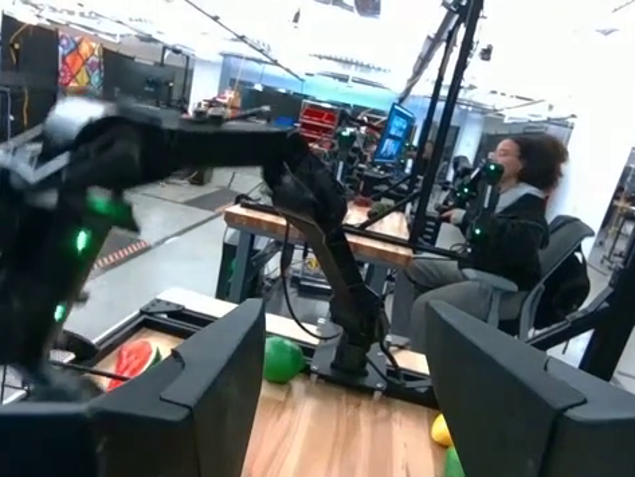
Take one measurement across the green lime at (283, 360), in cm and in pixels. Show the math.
True size ≈ 6.7 cm
Opposite edges: (283, 339), (283, 382)
Size in the image = 382 - 339 = 43 px
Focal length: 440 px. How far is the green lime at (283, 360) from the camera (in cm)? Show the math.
Depth = focal length * true size / size in the image = 440 * 6.7 / 43 = 68.6 cm
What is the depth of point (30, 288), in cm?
28.7
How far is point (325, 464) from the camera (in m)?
0.551
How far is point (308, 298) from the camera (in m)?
3.056
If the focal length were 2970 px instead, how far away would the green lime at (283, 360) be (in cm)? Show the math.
Depth = focal length * true size / size in the image = 2970 * 6.7 / 43 = 462.8 cm
